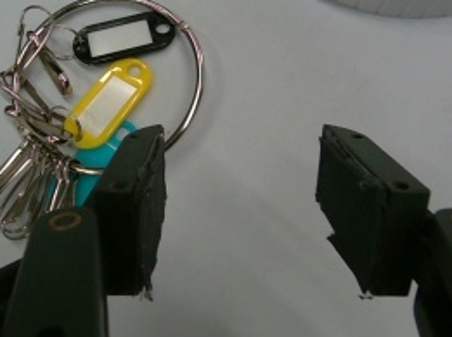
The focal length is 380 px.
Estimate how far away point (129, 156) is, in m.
0.09
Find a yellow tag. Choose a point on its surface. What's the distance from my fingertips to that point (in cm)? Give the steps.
Where the fingertips would meet: pixel (240, 154), depth ≈ 11.2 cm
Yellow tag: pixel (103, 109), depth ≈ 16.4 cm
Forward = object depth − fingertip depth = 16.4 − 11.2 = 5.2 cm
Right of the fingertips ≈ -5.6 cm
Down from the fingertips ≈ -1.7 cm
Total distance = √(forward² + right² + down²) = √(5.2² + (-5.6)² + (-1.7)²) = 7.8 cm
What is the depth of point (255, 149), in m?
0.16
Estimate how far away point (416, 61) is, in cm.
17.1
